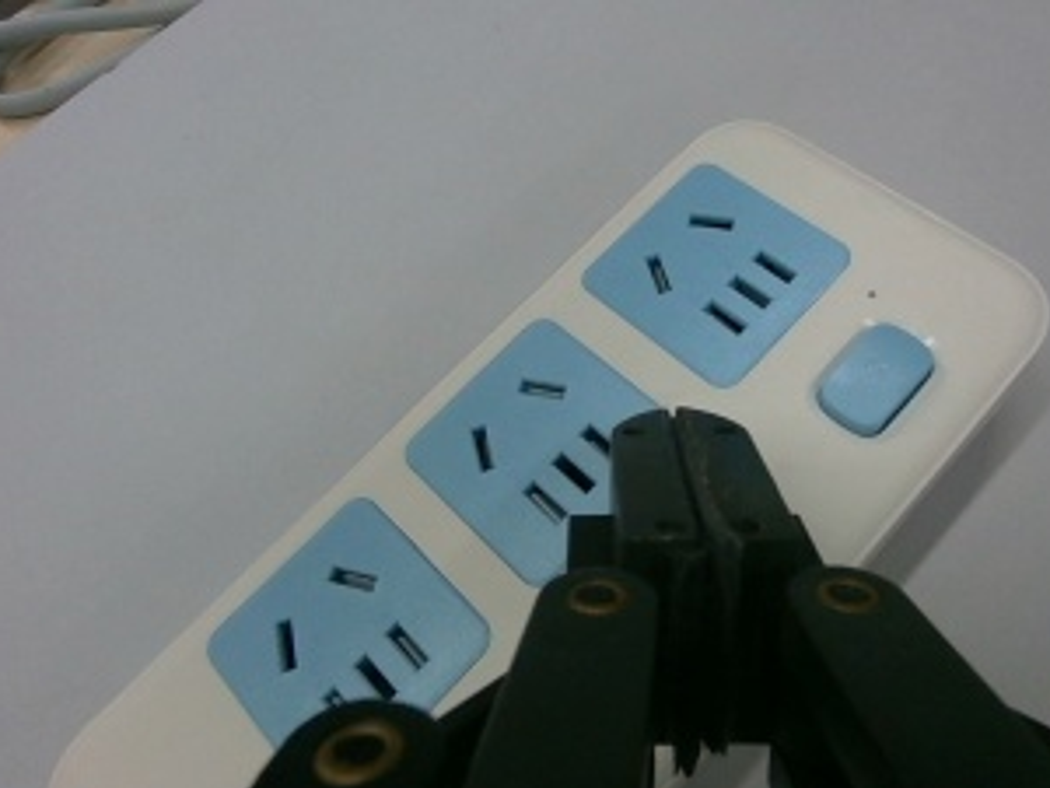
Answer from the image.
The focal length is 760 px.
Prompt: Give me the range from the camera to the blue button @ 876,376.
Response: approximately 119 millimetres

